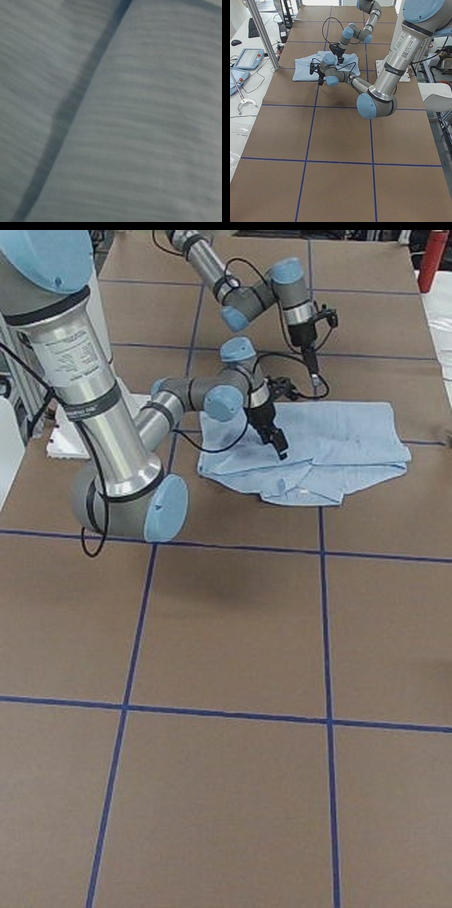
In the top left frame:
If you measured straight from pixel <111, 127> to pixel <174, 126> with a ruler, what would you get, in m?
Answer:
0.02 m
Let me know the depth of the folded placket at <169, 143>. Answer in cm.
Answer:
16 cm
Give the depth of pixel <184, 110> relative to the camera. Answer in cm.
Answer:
17 cm
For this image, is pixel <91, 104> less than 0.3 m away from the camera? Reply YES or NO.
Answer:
YES
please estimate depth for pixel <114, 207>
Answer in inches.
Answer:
6 in
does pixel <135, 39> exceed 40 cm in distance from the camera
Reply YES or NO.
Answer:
NO
